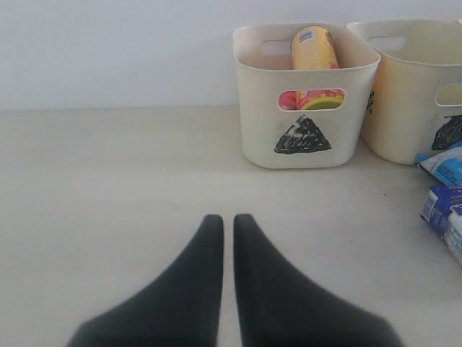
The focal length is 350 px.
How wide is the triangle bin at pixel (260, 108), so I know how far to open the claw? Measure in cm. 15.9 cm.
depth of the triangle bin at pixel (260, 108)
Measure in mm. 438 mm.
